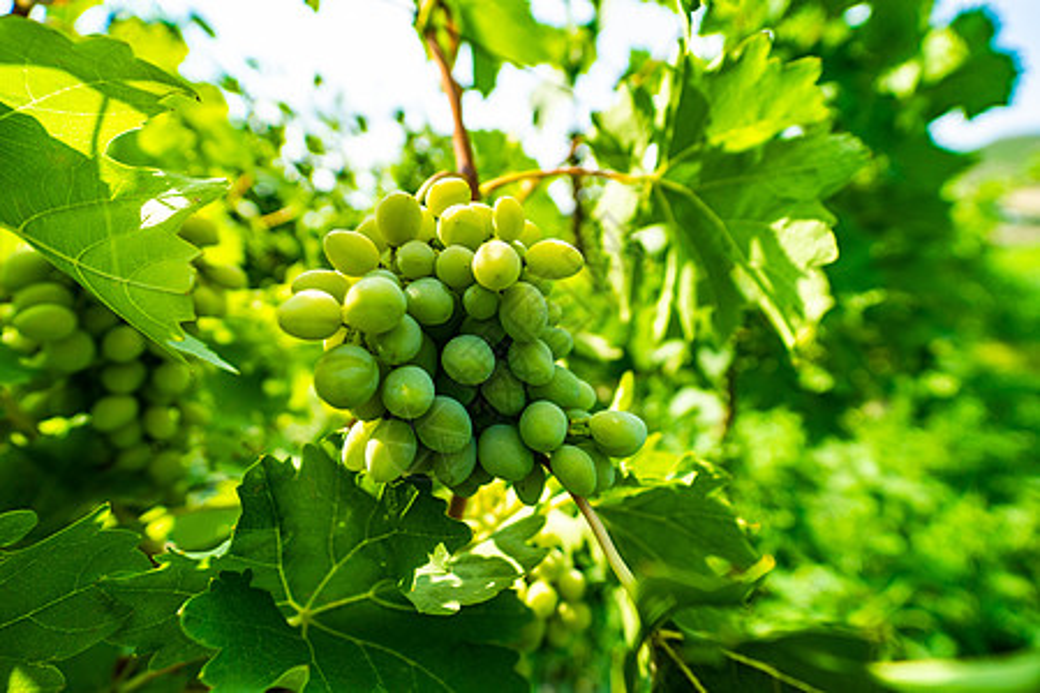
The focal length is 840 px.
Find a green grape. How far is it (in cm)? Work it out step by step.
Position in the image: (345, 377)
Endpoints: (315, 389), (377, 366)
Size in pixels = sqrt((377 - 315)^2 + (389 - 366)^2) = 66 px
True size ≈ 1.9 cm
Depth = focal length * true size / size in pixels = 840 * 1.9 / 66 = 24.2 cm
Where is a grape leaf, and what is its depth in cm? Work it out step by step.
Position in the image: (678, 527)
Endpoints: (597, 511), (754, 550)
Size in pixels = sqrt((754 - 597)^2 + (550 - 511)^2) = 162 px
True size ≈ 6.2 cm
Depth = focal length * true size / size in pixels = 840 * 6.2 / 162 = 32.1 cm
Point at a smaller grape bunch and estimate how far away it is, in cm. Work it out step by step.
Position in the image: (454, 349)
Endpoints: (338, 229), (592, 493)
Size in pixels = sqrt((592 - 338)^2 + (493 - 229)^2) = 366 px
True size ≈ 11.2 cm
Depth = focal length * true size / size in pixels = 840 * 11.2 / 366 = 25.7 cm
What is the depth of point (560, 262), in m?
0.264
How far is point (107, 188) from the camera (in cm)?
26.6
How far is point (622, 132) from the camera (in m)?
0.448
